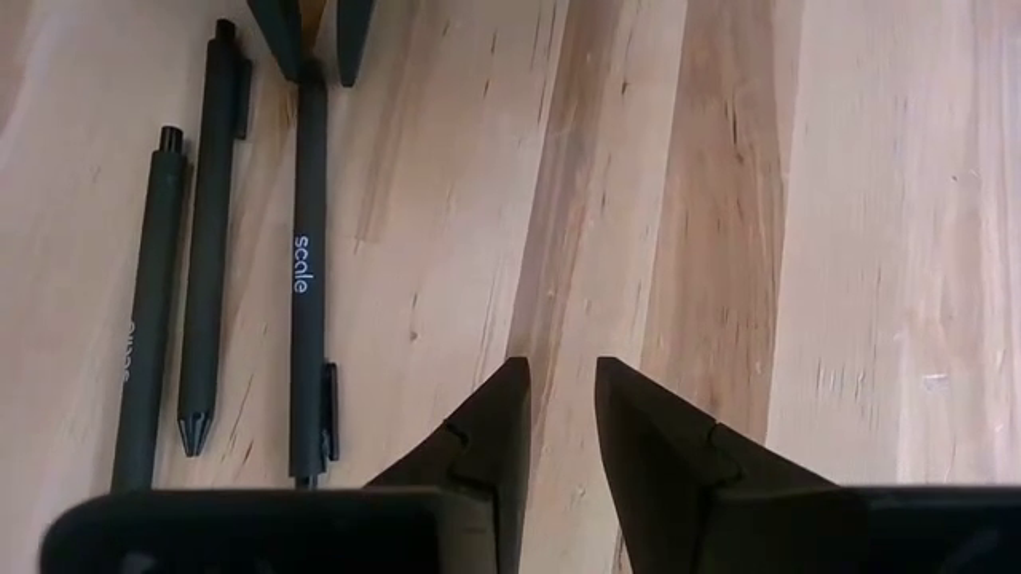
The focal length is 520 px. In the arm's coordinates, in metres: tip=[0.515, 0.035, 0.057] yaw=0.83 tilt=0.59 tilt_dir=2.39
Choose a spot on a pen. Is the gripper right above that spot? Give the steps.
Pen: pixel (228, 69)
Going straight down, the gripper lands at: (547, 388)
Error right in the image ≈ -0.112 m
Error up in the image ≈ 0.108 m
Image right, in the arm's axes = (cos(yaw), sin(yaw)) = (cos(0.83), sin(0.83)) = (0.675, 0.738)
Image up, in the arm's axes = (-sin(yaw), cos(yaw)) = (-0.738, 0.675)
Move = error right * image right + error up * image up = -0.112 * (0.675, 0.738) + 0.108 * (-0.738, 0.675) = (-0.155, -0.010) m
New position = tip + move = (0.515, 0.035) + (-0.155, -0.010) = (0.360, 0.025) m
Length of the move = sqrt((-0.155)^2 + (-0.010)^2) = 0.155 m
Lined up (within 0.02 m)? 0.155 >= 0.02, so no
